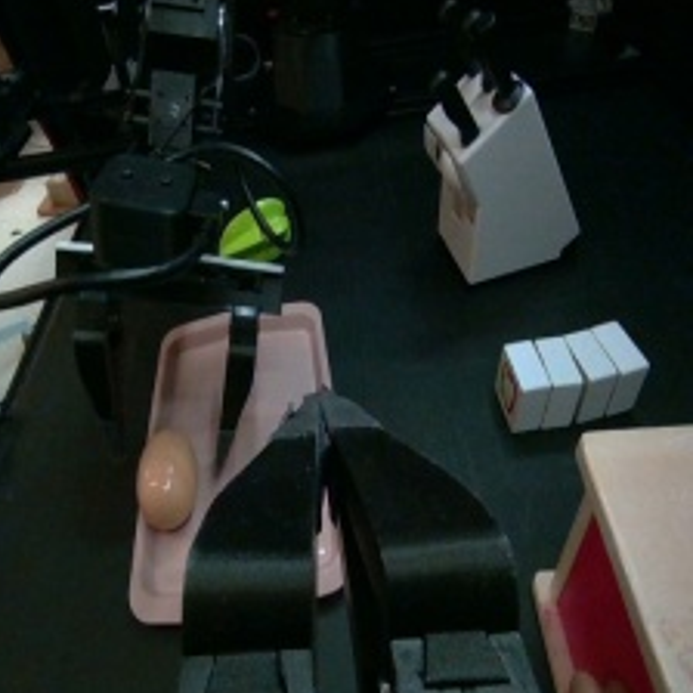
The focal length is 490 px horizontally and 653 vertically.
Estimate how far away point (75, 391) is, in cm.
43.8
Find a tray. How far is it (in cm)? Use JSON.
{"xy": [165, 573], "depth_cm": 32.1}
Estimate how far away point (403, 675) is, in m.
0.072
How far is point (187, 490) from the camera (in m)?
0.328
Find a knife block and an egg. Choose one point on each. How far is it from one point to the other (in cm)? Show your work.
Knife block: at (499, 174), depth ≈ 38.7 cm
Egg: at (171, 477), depth ≈ 32.2 cm
Difference across the image ≈ 29.8 cm
Depth difference = 38.7 - 32.2 = 6.5 cm
Straight-line distance = √(difference across the image² + depth difference²) = √(29.8² + 6.5²) = 30.5 cm
